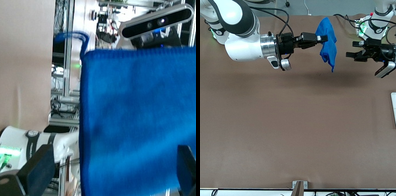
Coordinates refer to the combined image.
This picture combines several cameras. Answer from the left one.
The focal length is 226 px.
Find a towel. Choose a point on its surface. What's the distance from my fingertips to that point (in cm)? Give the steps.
Where the fingertips would meet: pixel (115, 159), depth ≈ 16.4 cm
Towel: pixel (145, 124), depth ≈ 19.3 cm
Forward = object depth - fingertip depth = 19.3 - 16.4 = 2.9 cm
Right of the fingertips ≈ 2.4 cm
Down from the fingertips ≈ -1.9 cm
Distance = sqrt(forward^2 + right^2 + down^2) = sqrt(2.9^2 + 2.4^2 + (-1.9)^2) = 4.2 cm
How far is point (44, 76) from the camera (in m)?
1.395
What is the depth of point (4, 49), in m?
0.854
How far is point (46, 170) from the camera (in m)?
0.139
